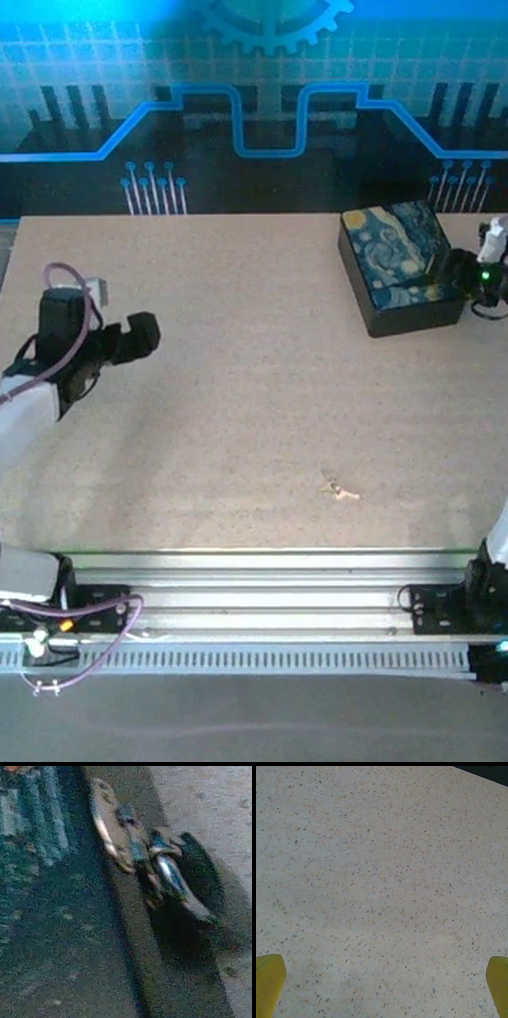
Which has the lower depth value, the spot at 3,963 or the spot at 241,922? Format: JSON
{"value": "spot at 3,963"}
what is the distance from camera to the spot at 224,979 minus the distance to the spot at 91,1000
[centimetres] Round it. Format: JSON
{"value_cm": 7}
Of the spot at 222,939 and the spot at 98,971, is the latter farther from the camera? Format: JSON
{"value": false}
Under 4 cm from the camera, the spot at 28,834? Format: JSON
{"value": false}
